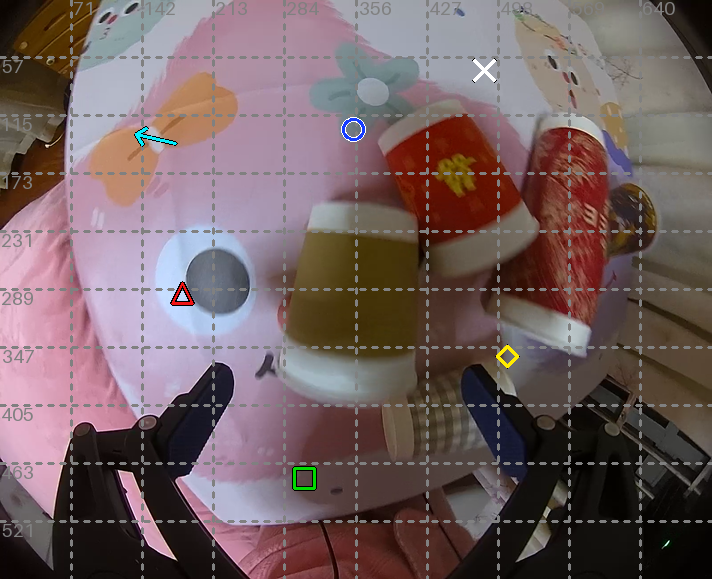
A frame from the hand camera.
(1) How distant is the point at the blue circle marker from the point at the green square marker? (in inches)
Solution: 12.3
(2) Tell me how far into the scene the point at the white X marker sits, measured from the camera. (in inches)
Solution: 6.0
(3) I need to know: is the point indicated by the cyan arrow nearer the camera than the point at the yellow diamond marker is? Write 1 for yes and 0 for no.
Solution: 1
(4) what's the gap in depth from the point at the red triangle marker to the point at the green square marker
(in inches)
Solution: 2.4
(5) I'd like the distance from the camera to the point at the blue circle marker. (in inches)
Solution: 6.2
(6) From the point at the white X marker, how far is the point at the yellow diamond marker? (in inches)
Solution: 10.0
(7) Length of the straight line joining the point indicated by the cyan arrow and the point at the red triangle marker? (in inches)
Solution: 4.9
